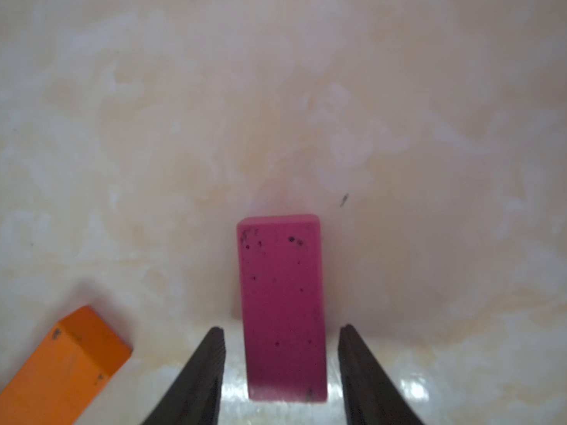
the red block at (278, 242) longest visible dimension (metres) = 0.062
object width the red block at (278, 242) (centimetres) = 2.8
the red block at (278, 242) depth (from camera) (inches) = 3.5
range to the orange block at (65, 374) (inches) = 4.0
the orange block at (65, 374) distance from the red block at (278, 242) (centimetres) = 9.8
